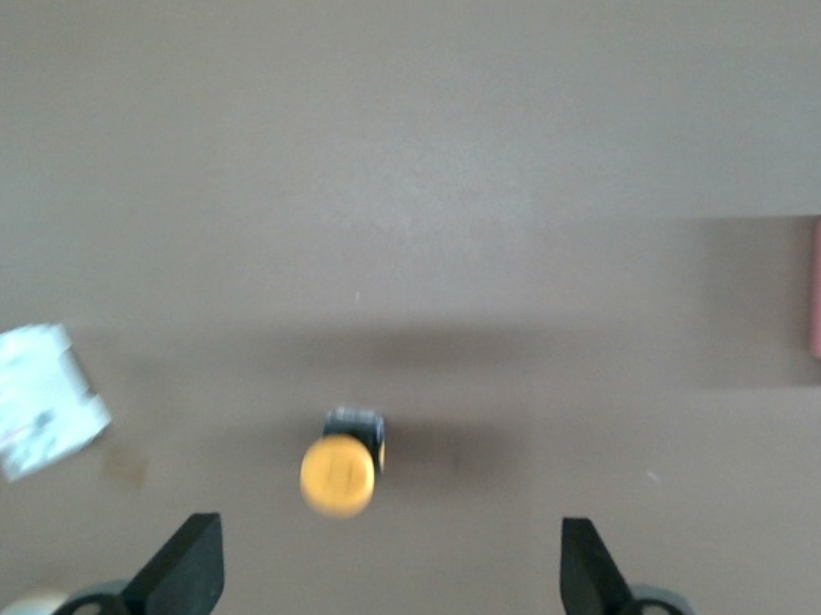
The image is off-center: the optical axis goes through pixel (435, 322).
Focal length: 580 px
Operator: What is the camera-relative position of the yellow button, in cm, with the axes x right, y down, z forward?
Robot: (-5.2, 7.9, 30.3)
